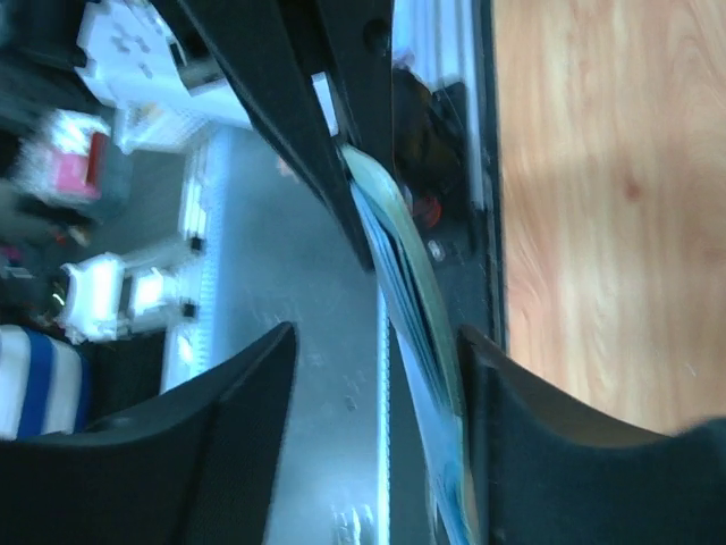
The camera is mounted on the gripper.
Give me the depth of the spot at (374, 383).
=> 20.2 inches
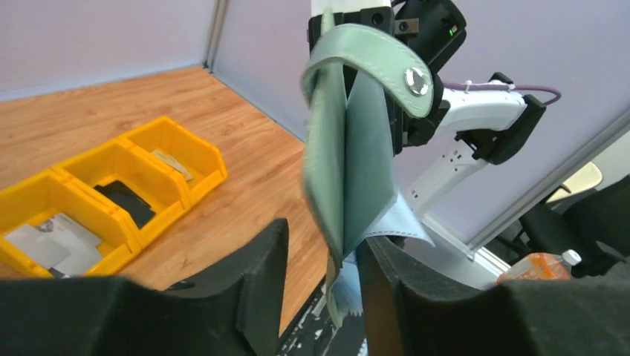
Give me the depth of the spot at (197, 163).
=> 27.1 inches
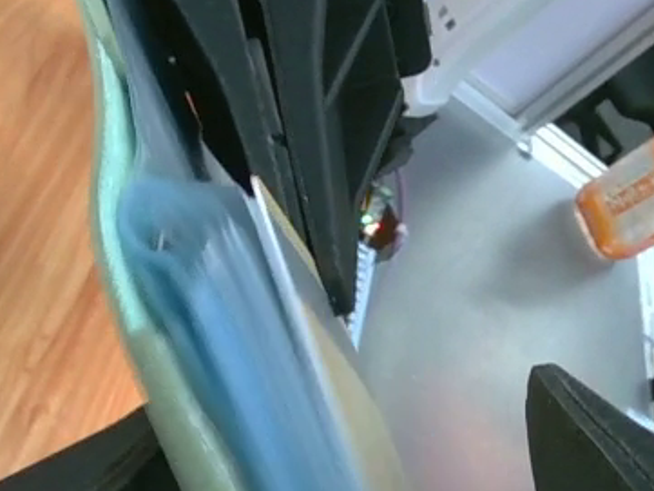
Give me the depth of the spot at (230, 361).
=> 3.7 inches
